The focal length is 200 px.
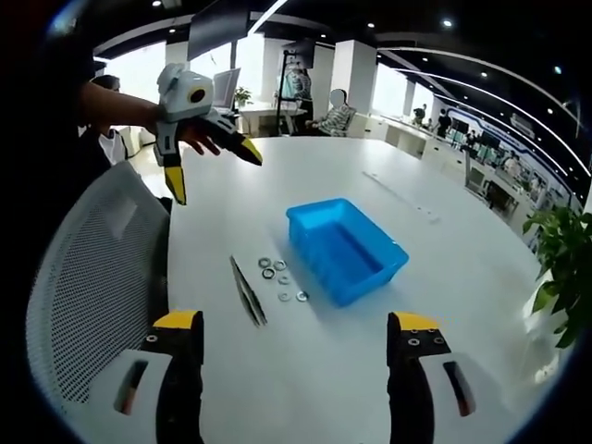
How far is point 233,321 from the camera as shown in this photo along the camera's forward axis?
20.8cm

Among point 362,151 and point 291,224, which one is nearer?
point 291,224

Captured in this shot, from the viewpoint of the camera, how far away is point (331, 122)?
6.884 ft

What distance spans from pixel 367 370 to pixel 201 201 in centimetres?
43.6

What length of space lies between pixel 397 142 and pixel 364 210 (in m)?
3.26

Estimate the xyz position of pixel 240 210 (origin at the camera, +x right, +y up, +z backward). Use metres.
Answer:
(-0.117, 0.032, -0.385)

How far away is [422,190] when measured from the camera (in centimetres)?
58.5

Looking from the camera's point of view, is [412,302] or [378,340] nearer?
[378,340]

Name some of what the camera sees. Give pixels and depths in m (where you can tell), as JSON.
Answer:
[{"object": "mesh office chair", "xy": [97, 278]}, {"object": "blue rectangular container", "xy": [344, 248], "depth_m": 0.324}]

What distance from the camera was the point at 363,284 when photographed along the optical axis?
20.7 cm

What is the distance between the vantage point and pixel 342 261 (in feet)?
0.98

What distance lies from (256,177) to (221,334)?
1.343ft

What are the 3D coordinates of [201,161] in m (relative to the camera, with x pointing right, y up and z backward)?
(-0.330, 0.222, -0.589)

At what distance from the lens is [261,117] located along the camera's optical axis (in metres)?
2.56

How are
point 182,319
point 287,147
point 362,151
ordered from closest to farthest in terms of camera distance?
point 182,319, point 287,147, point 362,151

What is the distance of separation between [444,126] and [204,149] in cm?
507.1

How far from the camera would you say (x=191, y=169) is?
53.1 centimetres

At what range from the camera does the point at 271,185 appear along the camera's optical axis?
478mm
